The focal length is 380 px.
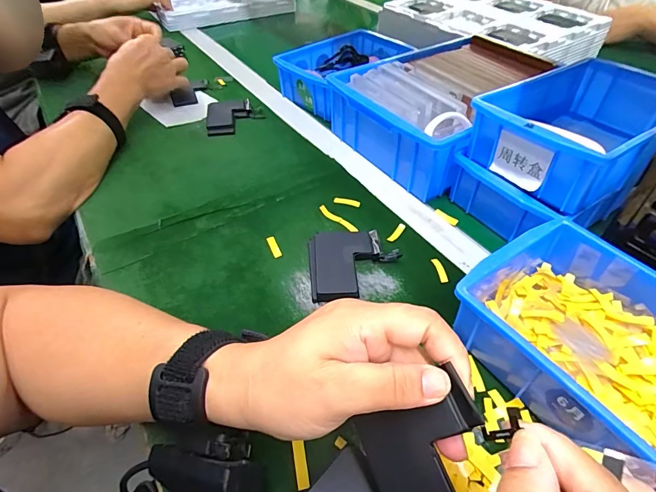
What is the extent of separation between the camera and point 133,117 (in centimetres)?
56.7

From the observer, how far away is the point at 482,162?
1.245 ft

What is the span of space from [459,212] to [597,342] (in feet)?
0.638

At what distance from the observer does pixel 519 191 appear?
349 millimetres

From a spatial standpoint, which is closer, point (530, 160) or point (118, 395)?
point (118, 395)

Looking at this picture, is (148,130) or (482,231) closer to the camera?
(482,231)

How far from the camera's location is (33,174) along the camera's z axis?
396mm

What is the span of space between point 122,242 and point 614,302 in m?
0.452

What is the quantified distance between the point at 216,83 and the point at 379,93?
34.6 centimetres

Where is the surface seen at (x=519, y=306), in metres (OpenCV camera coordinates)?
(0.150, 0.047, 0.296)

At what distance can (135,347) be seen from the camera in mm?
222

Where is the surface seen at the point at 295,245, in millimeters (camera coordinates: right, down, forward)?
(-33, 0, 388)

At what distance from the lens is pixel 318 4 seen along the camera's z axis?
1258mm

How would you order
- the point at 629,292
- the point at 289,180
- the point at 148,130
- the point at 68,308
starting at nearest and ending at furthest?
the point at 68,308
the point at 629,292
the point at 289,180
the point at 148,130

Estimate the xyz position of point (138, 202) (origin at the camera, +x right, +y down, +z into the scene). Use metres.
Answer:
(-0.222, -0.051, 0.443)

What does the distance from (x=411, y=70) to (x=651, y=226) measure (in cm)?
32.9

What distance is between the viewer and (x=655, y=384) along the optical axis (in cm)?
25.5

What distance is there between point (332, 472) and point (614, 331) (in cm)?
23.0

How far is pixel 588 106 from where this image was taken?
44.5 centimetres

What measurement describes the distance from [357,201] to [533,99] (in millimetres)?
218

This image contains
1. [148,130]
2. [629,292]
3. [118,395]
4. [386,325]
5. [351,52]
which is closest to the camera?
[386,325]

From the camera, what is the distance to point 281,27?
1000mm

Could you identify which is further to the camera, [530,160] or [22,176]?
[22,176]
